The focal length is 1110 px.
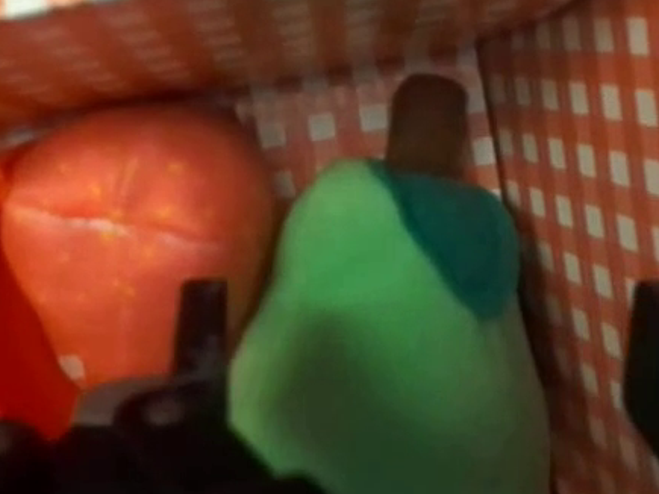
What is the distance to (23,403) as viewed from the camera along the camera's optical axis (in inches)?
8.41

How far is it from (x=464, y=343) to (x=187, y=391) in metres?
0.073

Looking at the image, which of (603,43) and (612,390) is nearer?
(603,43)

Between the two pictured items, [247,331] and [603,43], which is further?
[247,331]

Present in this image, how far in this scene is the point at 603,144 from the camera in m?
0.181

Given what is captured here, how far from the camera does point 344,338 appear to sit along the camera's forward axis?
0.187 metres

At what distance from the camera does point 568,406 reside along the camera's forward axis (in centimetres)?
22.3

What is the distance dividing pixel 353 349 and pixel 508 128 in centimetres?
6.2

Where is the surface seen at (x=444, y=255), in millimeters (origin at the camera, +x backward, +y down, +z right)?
(-191, 1, 19)

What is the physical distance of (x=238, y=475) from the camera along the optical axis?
0.357ft

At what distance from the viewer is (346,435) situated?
185mm

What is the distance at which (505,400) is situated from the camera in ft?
0.631

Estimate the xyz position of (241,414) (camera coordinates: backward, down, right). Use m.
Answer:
(-0.186, 0.028, -0.015)

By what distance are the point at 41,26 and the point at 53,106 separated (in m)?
0.069

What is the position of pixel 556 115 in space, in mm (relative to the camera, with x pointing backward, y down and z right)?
(-196, -23, 39)

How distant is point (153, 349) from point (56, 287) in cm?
2.0

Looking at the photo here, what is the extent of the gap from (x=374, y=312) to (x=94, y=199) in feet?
0.169

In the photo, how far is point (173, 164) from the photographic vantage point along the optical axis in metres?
0.192

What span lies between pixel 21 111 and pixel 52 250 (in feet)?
0.091

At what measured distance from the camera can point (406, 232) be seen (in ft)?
0.623
